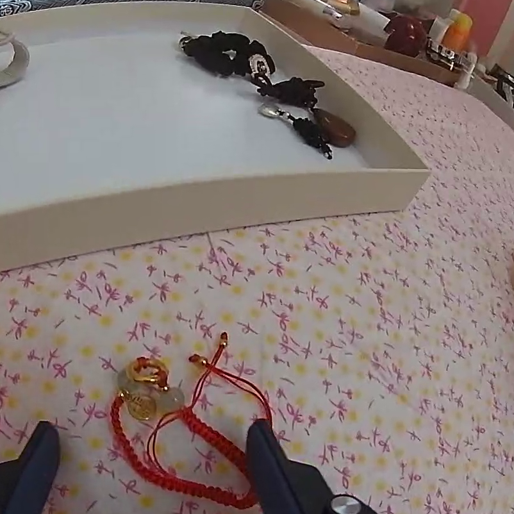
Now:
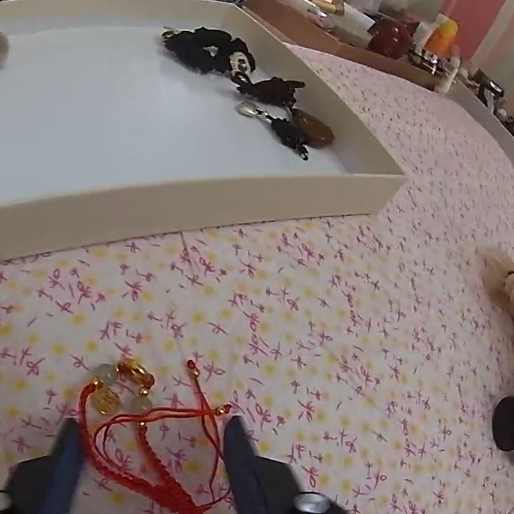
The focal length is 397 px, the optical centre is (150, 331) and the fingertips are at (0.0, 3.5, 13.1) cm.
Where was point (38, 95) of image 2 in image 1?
[60, 103]
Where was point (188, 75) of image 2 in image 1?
[208, 79]
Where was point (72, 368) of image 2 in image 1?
[100, 369]
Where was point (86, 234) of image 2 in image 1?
[112, 236]
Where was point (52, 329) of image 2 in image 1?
[79, 331]
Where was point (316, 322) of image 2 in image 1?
[346, 320]
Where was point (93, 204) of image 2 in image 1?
[117, 205]
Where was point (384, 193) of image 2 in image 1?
[408, 188]
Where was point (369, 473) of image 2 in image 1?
[403, 474]
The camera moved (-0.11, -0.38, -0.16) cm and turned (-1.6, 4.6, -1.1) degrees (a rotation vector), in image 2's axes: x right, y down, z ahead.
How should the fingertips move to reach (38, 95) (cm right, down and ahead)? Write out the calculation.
Match in image 1: (60, 103)
Lens distortion: too large to triangulate
Depth ≈ 20.1 cm
Right of the camera ≈ -6.7 cm
Down from the camera ≈ -14.2 cm
From the fingertips = (right, down, depth) - fingertips = (-6.7, -14.2, 20.1) - (0.0, 3.5, 13.1) = (-6.7, -17.7, 7.0) cm
Would closing now pinch that exact spot? no
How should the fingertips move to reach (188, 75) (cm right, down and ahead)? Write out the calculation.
Match in image 1: (208, 79)
Lens distortion: too large to triangulate
Depth ≈ 23.4 cm
Right of the camera ≈ 2.6 cm
Down from the camera ≈ -17.8 cm
From the fingertips = (right, down, depth) - fingertips = (2.6, -17.8, 23.4) - (0.0, 3.5, 13.1) = (2.6, -21.3, 10.3) cm
Would closing now pinch that exact spot? no
